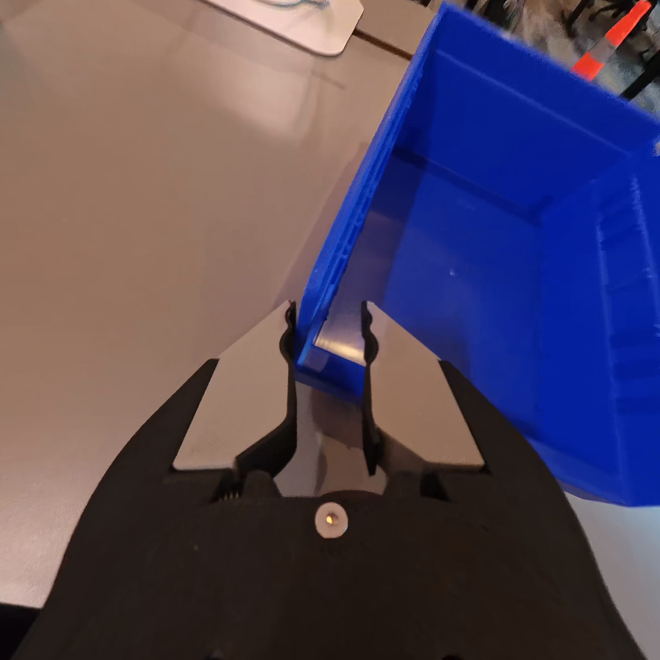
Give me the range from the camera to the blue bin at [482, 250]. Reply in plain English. Measured from the camera, the blue bin at [482, 250] is 27.1 cm away.
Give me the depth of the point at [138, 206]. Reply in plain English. Along the camera's viewing axis, the point at [138, 206] is 20.3 cm out.
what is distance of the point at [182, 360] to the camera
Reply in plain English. Measured from the camera, the point at [182, 360] is 17.4 cm away.
